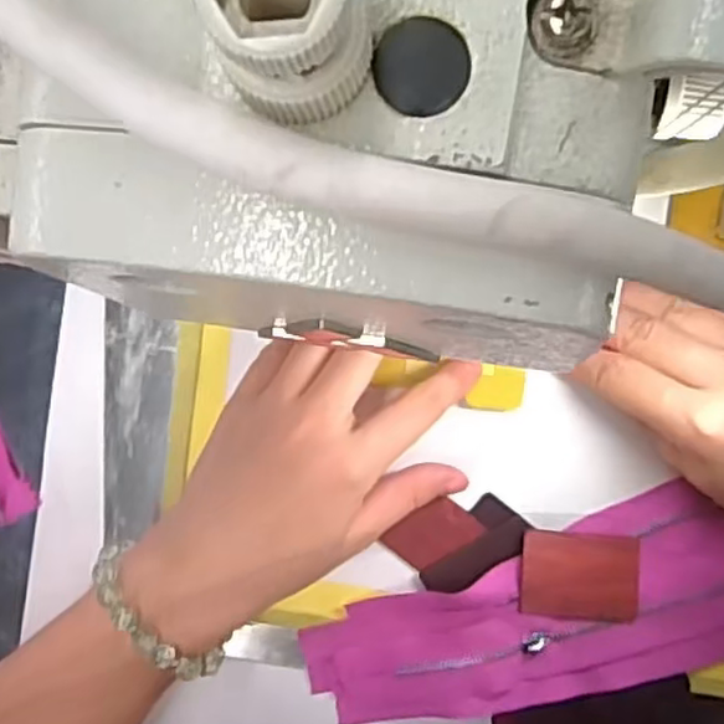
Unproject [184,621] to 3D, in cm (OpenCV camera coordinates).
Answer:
(-6.9, 10.1, 32.6)

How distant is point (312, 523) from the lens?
0.319 m

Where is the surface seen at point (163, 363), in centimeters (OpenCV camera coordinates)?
(-9.0, 0.1, 38.3)

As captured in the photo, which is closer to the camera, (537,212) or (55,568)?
(537,212)

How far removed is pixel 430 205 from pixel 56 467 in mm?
331

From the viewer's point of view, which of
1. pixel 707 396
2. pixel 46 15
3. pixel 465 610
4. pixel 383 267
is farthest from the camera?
pixel 465 610

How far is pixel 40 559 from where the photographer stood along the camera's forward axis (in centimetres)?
39.6

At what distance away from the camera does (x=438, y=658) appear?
36.8cm

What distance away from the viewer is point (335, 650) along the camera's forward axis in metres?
0.380

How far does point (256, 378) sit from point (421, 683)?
0.156 metres

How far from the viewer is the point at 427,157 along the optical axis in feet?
0.370

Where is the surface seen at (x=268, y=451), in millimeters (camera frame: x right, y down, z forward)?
(-35, 34, 321)

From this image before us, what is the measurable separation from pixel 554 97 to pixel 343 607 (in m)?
0.305

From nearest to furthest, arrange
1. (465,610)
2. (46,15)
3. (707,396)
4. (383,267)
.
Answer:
(46,15) → (383,267) → (707,396) → (465,610)

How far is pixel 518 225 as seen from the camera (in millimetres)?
106

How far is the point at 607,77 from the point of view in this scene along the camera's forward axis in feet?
0.385

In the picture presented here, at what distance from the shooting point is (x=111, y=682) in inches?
13.93

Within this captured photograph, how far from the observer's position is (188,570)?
1.067 ft

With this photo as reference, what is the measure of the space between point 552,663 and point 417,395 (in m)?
0.137

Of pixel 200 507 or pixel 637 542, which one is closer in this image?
pixel 200 507

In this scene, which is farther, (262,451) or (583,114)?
(262,451)

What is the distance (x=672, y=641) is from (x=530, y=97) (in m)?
0.315

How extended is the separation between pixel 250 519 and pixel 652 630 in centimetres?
18.4
